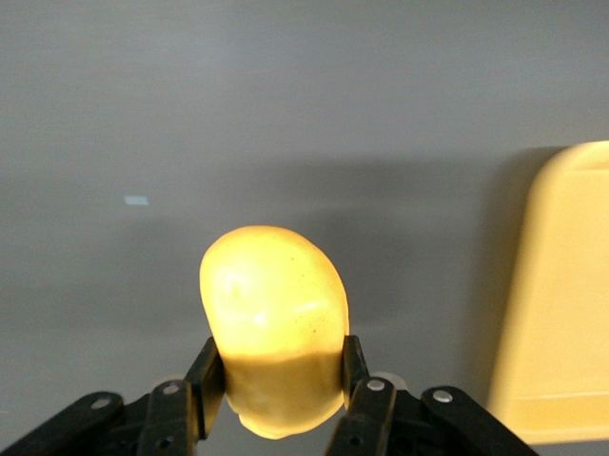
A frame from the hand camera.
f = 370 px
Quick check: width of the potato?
5 centimetres

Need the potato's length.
8 centimetres

